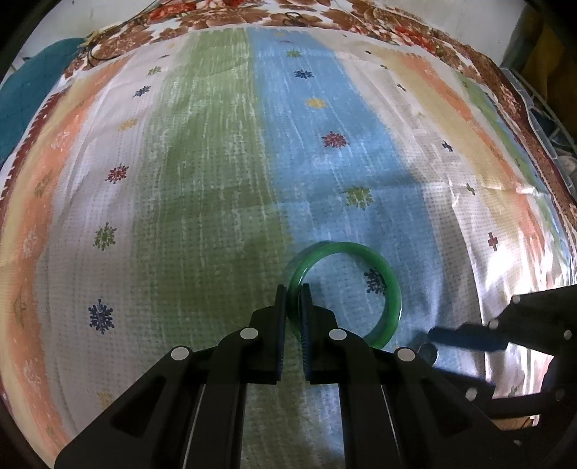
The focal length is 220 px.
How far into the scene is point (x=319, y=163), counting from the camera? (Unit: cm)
15.9
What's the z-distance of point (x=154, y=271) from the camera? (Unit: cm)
11.7
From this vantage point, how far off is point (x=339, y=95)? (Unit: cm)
19.8
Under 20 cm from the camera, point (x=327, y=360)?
Yes
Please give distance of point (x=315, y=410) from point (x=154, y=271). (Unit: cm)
12.8
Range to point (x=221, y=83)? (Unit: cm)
18.5
